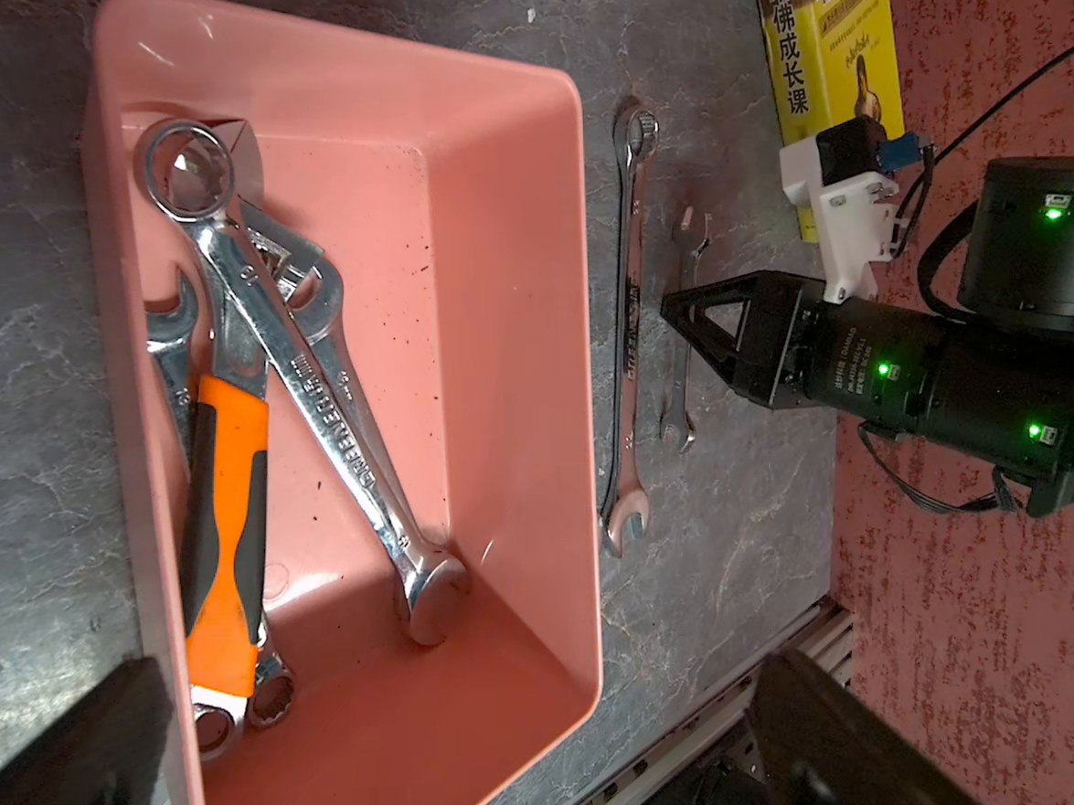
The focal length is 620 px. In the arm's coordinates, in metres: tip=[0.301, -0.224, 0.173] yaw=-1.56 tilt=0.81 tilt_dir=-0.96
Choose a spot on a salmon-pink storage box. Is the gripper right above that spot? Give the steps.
Salmon-pink storage box: at (446, 268)
Where the gripper would land: (167, 472)
Offset right in the image ≈ 0.120 m
Offset up in the image ≈ 0.070 m
Image right, in the arm's axes = (cos(yaw), sin(yaw)) = (cos(-1.56), sin(-1.56)) = (0.011, -1.000)
Image up, in the arm's axes = (-sin(yaw), cos(yaw)) = (1.000, 0.011)
Move = offset right · image right + offset up · image up = 0.120 · (0.011, -1.000) + 0.070 · (1.000, 0.011) = (0.071, -0.119) m
New position = tip + move = (0.301, -0.224) + (0.071, -0.119) = (0.372, -0.343) m
Length of the move = √(0.071² + (-0.119)²) = 0.139 m
Lined up (within 0.02 m)? 0.139 ≥ 0.02, so no
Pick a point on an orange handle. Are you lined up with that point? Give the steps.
Orange handle: at (227, 513)
Where the gripper would land: (167, 472)
Offset right in the image ≈ 0.014 m
Offset up in the image ≈ -0.012 m
Image right, in the arm's axes = (cos(yaw), sin(yaw)) = (cos(-1.56), sin(-1.56)) = (0.011, -1.000)
Image up, in the arm's axes = (-sin(yaw), cos(yaw)) = (1.000, 0.011)
Move = offset right · image right + offset up · image up = 0.014 · (0.011, -1.000) + (-0.012) · (1.000, 0.011) = (-0.012, -0.014) m
New position = tip + move = (0.301, -0.224) + (-0.012, -0.014) = (0.289, -0.238) m
Length of the move = √((-0.012)² + (-0.014)²) = 0.018 m
Lined up (within 0.02 m)? 0.018 < 0.02, so yes
